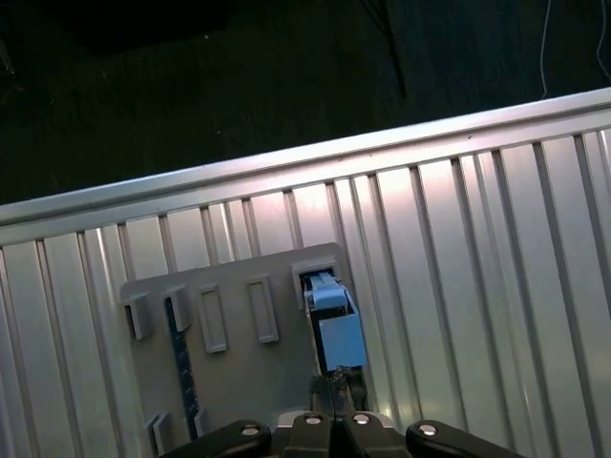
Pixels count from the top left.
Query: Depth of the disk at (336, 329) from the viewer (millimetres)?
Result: 192 millimetres
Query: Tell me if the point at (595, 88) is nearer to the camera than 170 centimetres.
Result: yes
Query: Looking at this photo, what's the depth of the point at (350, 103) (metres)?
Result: 1.166 metres
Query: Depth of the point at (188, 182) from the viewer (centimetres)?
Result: 35.0 centimetres
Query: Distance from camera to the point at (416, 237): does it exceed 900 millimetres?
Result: no
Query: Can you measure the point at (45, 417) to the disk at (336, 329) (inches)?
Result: 12.8 inches
